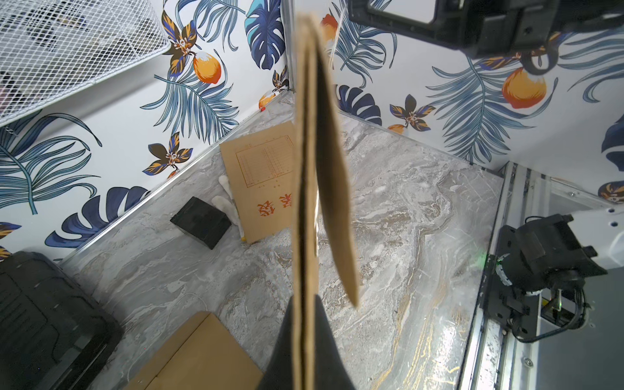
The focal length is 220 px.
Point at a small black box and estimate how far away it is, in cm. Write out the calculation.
Pixel: (198, 218)
Edges: (182, 207), (223, 235)
Size in pixels = √((223 − 182)² + (235 − 207)²) = 50 px
True size ≈ 10.8 cm
Distance = focal length × true size / size in pixels = 220 × 10.8 / 50 = 47.5 cm
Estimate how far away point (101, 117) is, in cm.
43.2
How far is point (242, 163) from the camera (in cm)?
61.0
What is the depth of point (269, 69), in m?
0.726
